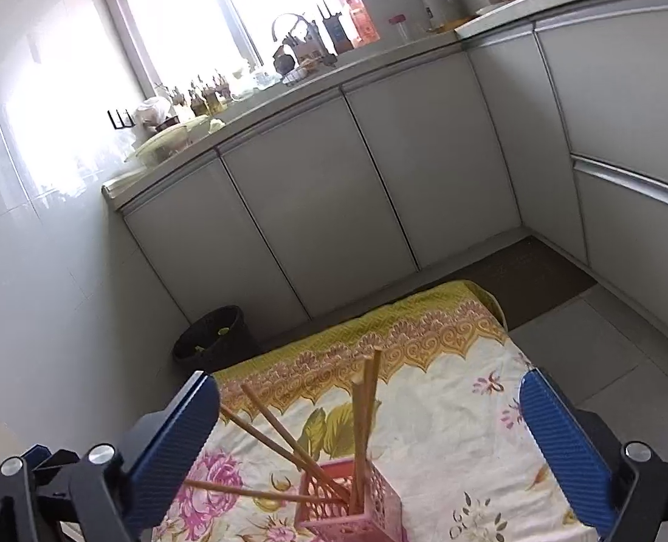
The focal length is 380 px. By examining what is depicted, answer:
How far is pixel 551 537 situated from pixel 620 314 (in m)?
0.75

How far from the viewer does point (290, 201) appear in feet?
3.66

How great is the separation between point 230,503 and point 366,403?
325 millimetres

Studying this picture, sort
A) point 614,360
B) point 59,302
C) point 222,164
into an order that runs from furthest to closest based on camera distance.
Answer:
point 222,164, point 59,302, point 614,360

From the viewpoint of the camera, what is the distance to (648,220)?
521 millimetres

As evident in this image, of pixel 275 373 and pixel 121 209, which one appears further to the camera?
pixel 121 209

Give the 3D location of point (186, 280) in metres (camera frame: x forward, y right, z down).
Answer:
(1.200, -0.500, 0.030)

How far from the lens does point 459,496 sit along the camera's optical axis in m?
0.34

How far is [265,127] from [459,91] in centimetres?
58.6

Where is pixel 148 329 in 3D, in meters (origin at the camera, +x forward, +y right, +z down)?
(1.025, -0.564, 0.173)

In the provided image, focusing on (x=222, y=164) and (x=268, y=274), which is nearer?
(x=222, y=164)

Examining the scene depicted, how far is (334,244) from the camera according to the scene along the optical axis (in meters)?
1.18

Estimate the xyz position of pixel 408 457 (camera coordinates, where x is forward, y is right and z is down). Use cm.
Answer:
(41.7, 8.7, 23.1)

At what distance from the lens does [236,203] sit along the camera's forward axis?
3.631ft

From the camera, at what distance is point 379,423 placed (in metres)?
0.48

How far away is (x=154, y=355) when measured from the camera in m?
1.00

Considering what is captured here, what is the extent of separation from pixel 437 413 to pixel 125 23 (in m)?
2.07

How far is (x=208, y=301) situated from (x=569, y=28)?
4.165ft

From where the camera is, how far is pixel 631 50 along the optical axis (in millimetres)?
368

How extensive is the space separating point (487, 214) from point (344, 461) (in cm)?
104.4

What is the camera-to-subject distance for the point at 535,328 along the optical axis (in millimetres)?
887

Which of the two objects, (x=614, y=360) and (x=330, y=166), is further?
(x=330, y=166)

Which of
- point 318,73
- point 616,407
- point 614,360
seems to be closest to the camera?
point 616,407
